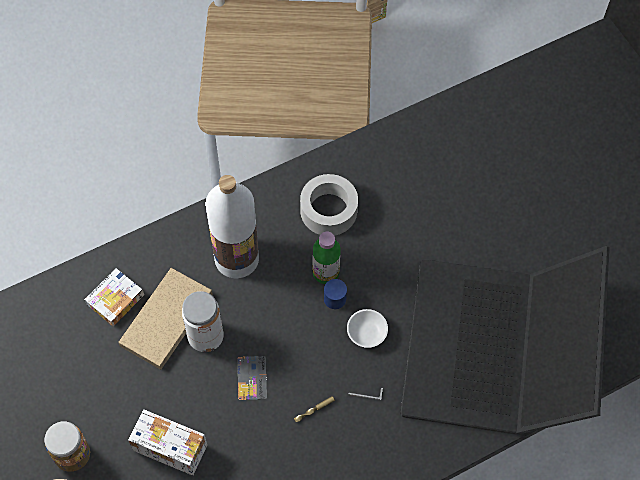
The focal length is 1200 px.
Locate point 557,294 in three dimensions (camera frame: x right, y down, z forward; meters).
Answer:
(0.448, 0.103, 2.269)

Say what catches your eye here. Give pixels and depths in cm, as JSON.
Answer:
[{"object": "box", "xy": [114, 297], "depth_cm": 231.5}]

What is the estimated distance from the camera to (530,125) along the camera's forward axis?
2.525 m

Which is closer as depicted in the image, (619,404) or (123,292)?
(123,292)

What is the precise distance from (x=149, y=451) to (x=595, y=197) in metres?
1.027

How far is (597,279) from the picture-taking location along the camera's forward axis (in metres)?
2.191

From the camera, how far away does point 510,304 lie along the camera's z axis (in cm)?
233.1

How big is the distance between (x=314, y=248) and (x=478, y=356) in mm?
373

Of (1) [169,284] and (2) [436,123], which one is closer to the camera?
(1) [169,284]

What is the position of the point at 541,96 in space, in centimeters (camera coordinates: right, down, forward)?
(47.1, -30.5, 255.7)

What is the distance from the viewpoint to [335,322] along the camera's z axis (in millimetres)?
2325

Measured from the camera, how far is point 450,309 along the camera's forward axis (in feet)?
7.631

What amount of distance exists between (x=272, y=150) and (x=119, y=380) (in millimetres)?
1411

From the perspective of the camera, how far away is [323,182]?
2406 mm

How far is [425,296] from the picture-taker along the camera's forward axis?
2.337m

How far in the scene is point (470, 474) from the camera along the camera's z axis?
10.268 ft

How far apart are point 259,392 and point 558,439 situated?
47.30 inches

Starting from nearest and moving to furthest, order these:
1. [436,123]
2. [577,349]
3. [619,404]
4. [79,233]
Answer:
[577,349]
[436,123]
[619,404]
[79,233]
